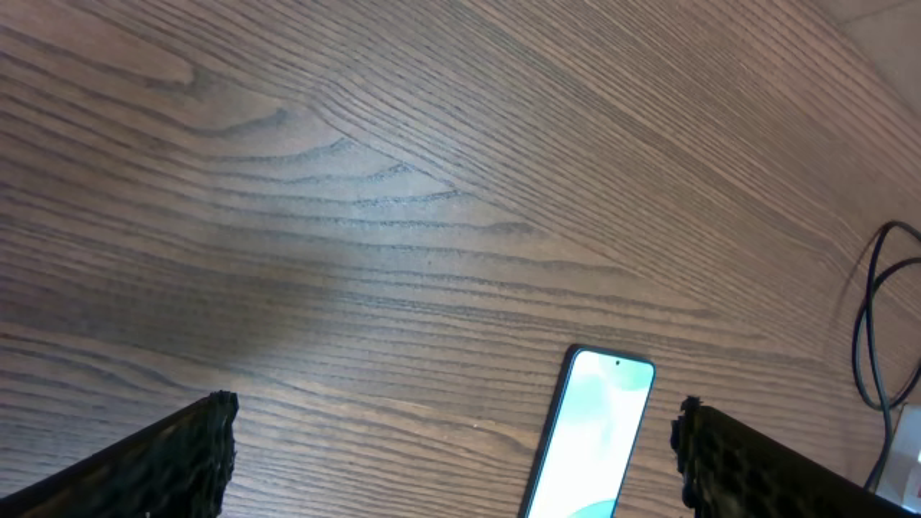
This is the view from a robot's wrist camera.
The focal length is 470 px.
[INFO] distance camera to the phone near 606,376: 307 millimetres
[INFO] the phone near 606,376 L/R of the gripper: right
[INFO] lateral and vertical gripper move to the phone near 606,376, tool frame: 96 millimetres right; 132 millimetres down
